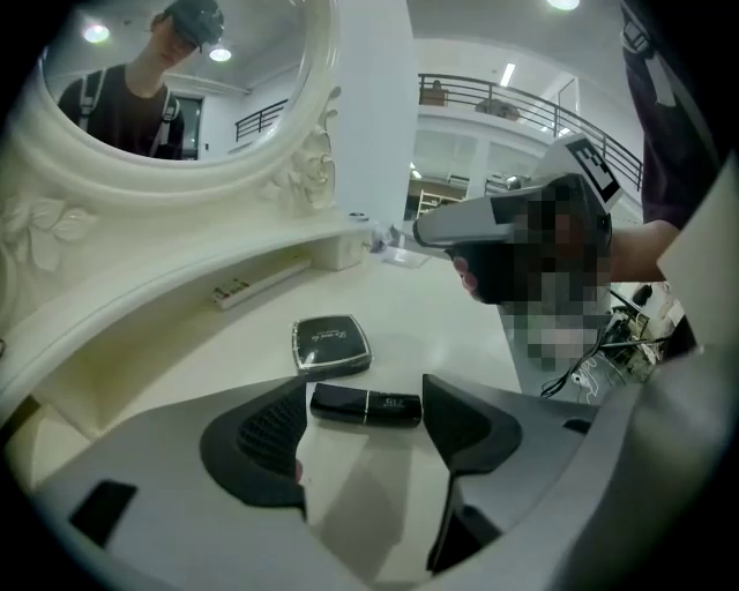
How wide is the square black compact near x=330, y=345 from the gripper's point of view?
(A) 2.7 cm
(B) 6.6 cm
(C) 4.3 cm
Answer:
(B) 6.6 cm
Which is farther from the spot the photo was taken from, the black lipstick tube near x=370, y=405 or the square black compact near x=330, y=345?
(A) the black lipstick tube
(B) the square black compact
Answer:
(B) the square black compact
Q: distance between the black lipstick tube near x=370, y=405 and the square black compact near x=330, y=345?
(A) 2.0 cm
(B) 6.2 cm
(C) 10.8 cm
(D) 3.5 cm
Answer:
(B) 6.2 cm
